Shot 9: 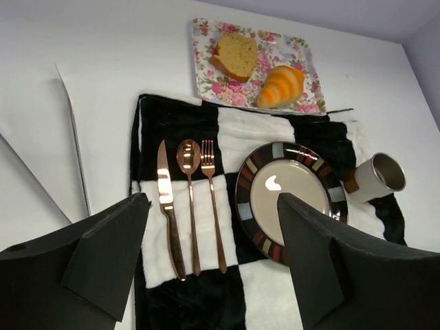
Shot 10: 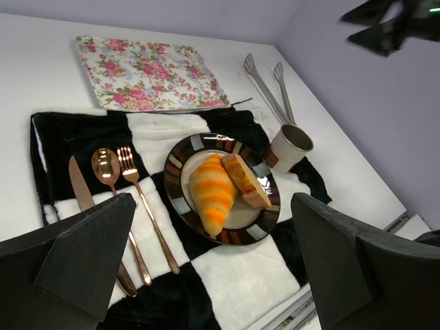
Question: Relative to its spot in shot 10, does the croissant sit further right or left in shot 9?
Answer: right

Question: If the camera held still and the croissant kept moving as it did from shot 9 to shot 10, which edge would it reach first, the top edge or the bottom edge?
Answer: the bottom edge

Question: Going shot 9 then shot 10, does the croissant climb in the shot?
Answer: no

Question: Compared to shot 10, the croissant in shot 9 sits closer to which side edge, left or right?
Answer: right

